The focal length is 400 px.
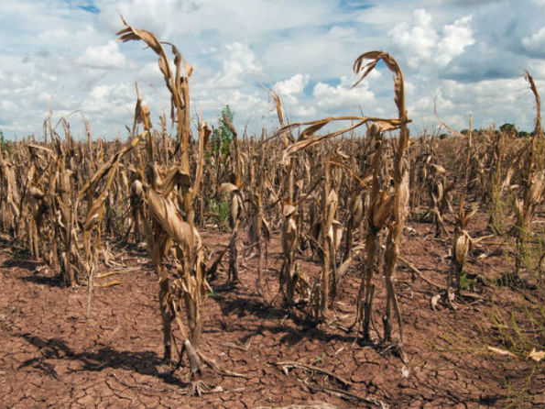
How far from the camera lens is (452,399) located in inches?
102

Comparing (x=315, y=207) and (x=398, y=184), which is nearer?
(x=398, y=184)

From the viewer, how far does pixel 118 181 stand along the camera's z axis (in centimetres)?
587

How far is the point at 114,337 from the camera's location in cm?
344

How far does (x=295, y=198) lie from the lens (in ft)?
16.3

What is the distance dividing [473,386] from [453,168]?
38.2 ft

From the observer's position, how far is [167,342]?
2.74 meters

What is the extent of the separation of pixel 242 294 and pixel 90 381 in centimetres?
175

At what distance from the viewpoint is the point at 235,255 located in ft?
14.1

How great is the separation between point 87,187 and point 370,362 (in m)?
2.27

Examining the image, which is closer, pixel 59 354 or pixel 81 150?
pixel 59 354

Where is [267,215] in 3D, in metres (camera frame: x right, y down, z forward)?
(-0.09, 0.17, 6.54)

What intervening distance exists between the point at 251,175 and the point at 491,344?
9.44 feet

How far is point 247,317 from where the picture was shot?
373 cm

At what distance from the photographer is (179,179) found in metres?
2.21

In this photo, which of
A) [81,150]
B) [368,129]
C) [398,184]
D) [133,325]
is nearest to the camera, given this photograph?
[398,184]

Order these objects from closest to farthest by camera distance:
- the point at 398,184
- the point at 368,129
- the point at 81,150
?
the point at 398,184 < the point at 368,129 < the point at 81,150

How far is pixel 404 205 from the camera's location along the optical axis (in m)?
2.63

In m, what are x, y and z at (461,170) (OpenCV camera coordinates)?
(5.10, -0.93, 10.70)

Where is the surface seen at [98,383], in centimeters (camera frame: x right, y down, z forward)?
(-113, 117, 263)

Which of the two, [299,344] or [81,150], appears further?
[81,150]

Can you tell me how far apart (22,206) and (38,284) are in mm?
1598

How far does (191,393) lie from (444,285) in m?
3.15
